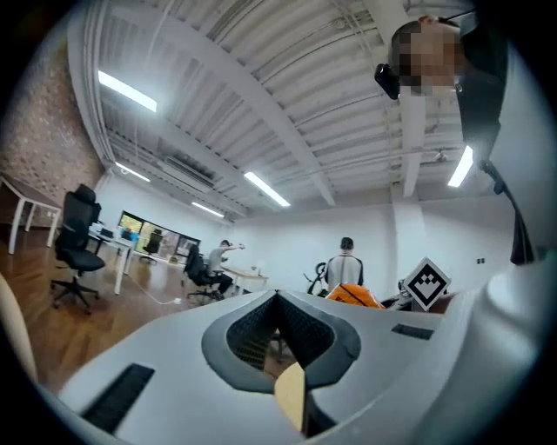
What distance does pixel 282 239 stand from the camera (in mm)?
3973

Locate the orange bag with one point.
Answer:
(352,295)

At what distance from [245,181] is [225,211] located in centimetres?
297.3

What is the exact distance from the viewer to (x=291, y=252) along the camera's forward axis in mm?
3617

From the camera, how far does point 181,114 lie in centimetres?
160.8

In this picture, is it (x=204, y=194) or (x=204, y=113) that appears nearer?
(x=204, y=113)

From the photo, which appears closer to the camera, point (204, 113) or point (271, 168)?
point (204, 113)

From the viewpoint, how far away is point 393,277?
1.954 metres

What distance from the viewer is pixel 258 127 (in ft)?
6.121

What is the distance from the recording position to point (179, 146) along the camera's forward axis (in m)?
2.014

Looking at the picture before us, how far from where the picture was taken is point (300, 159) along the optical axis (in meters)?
2.036

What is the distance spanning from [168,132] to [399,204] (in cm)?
476.1

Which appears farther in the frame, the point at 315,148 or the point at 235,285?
the point at 235,285

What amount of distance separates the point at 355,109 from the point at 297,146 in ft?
3.196

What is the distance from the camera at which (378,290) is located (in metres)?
2.051

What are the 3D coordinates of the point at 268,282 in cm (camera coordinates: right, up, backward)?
(-33.5, -181.0, -369.1)

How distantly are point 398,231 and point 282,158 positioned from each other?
2684mm

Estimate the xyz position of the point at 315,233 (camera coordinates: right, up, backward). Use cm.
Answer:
(92.7, -30.2, -336.7)
